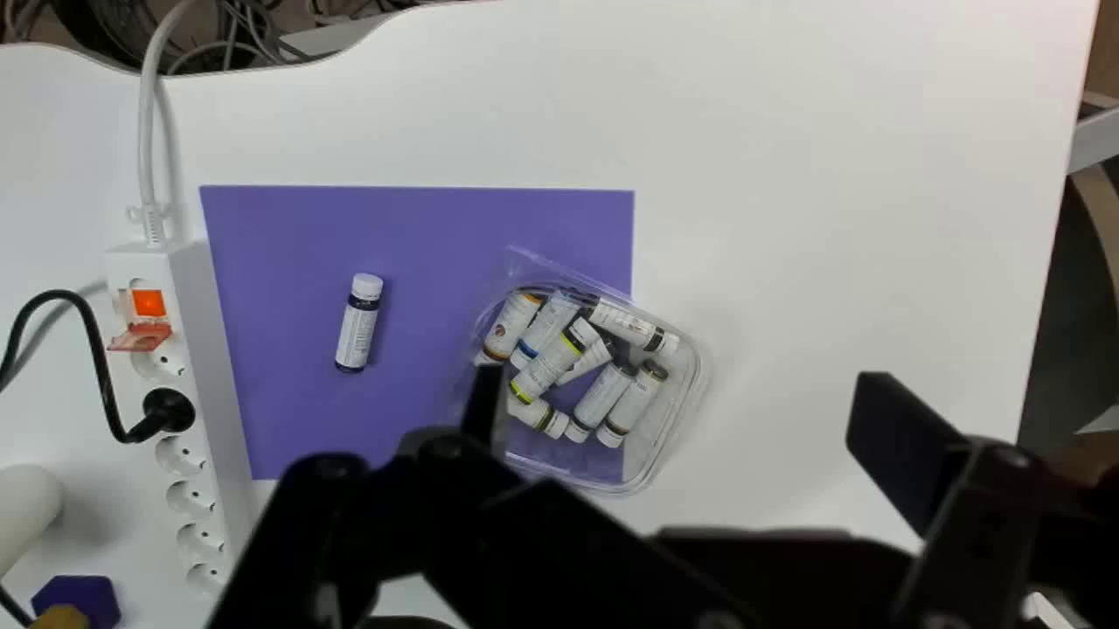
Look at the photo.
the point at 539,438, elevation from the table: 2.1 cm
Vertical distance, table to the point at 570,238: 0.0 cm
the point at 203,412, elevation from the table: 3.7 cm
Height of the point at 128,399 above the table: 2.9 cm
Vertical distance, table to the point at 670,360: 1.8 cm
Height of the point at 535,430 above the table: 2.3 cm
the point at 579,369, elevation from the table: 3.5 cm
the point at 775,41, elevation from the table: 0.0 cm
